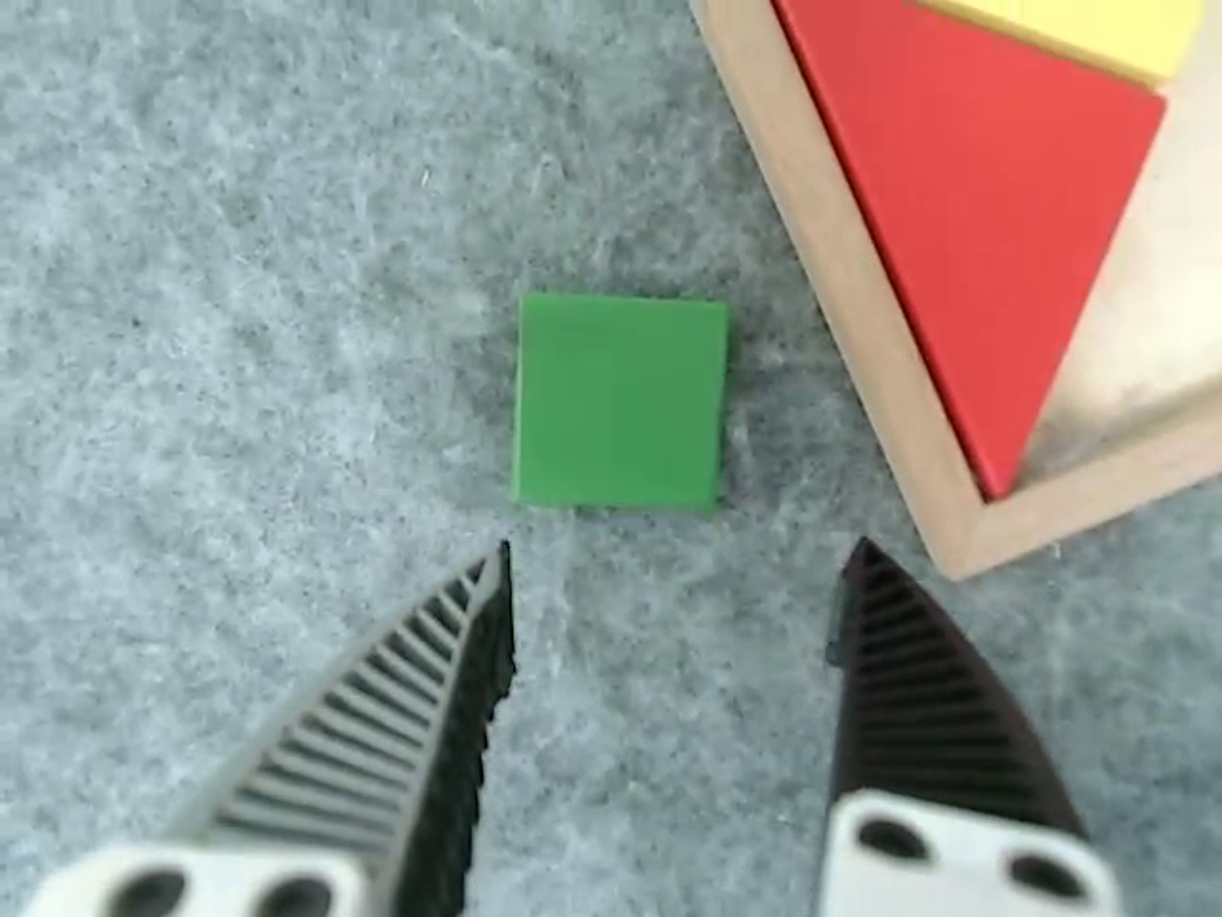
Query: Width of the green square at <621, 402> please. Answer in millimeters. Format: JSON
Result: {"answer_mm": 32}
Query: How far back from the lens is the green square at <621, 402>, in millimeters? Format: JSON
Result: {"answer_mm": 135}
